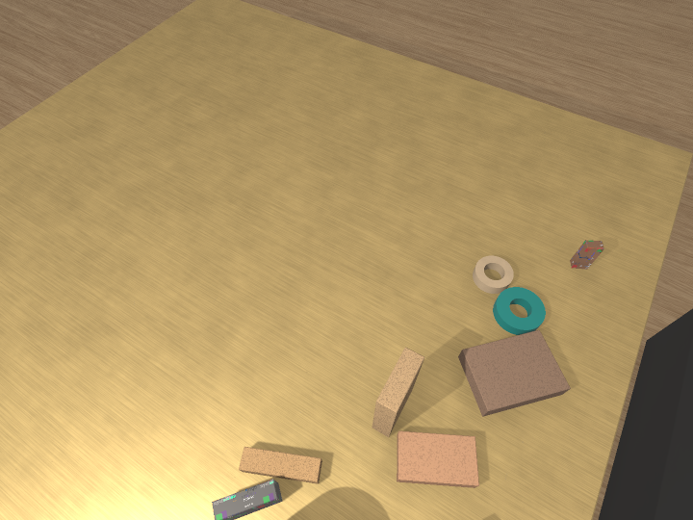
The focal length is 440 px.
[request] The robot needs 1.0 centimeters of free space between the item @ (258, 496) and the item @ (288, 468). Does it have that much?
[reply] Nope
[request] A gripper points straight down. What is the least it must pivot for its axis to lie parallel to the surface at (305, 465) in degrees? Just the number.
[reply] 90
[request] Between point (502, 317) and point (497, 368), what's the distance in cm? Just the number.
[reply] 8.5
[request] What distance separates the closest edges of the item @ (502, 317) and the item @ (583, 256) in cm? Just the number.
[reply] 9.5
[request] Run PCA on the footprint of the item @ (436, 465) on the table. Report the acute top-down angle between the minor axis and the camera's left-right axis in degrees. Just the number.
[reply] 85
